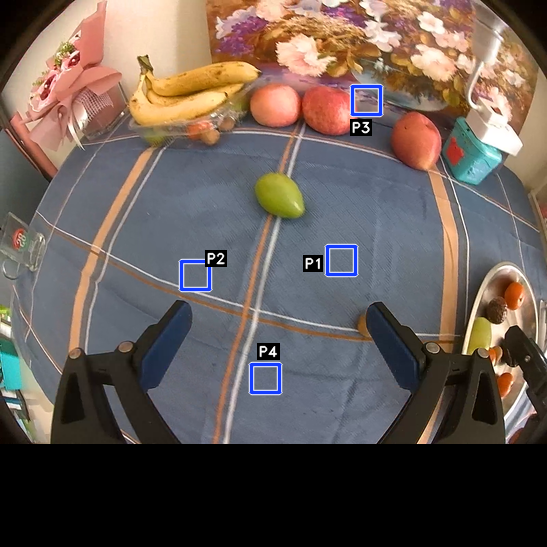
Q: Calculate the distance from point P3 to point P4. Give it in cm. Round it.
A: 39 centimetres.
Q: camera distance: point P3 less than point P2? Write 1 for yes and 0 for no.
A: 0
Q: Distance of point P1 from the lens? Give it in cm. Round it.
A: 19 centimetres.
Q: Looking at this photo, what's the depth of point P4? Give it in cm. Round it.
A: 15 centimetres.
